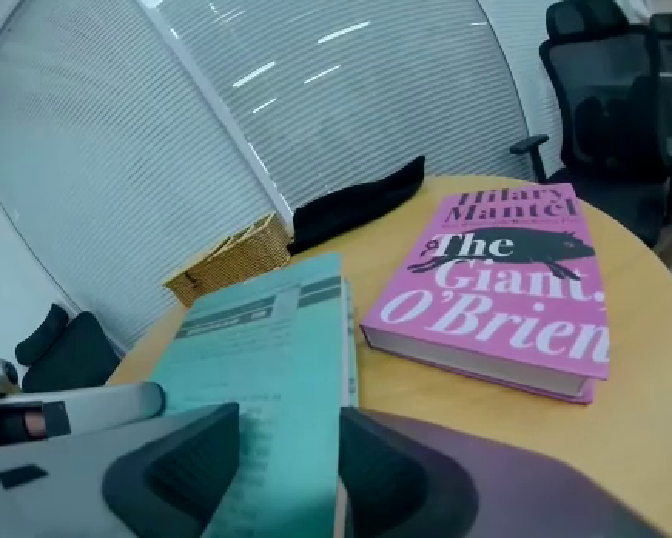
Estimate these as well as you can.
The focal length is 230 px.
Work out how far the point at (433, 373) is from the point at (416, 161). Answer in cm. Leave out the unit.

42.6

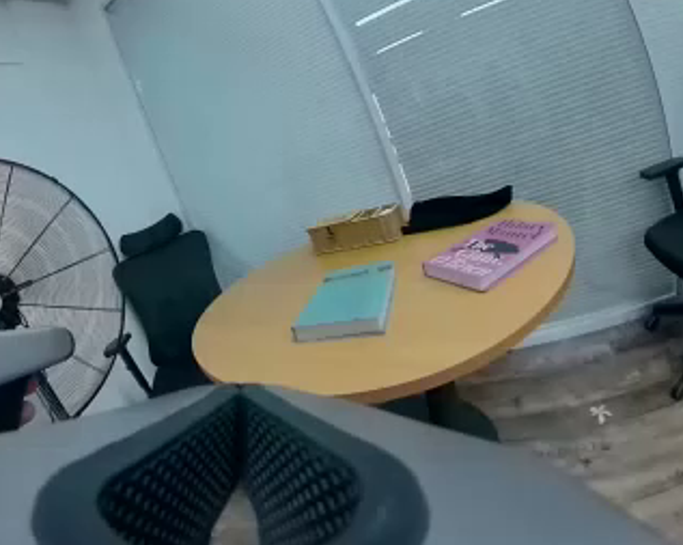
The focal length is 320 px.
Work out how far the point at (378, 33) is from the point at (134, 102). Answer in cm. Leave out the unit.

122.3

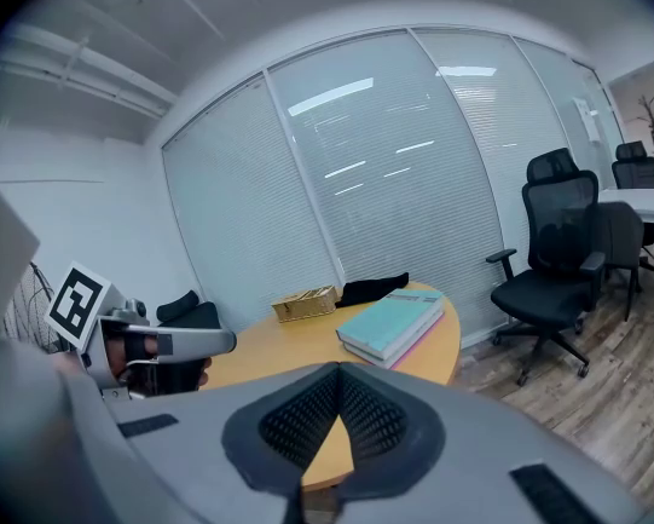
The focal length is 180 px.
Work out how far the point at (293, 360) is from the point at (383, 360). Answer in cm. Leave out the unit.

28.4

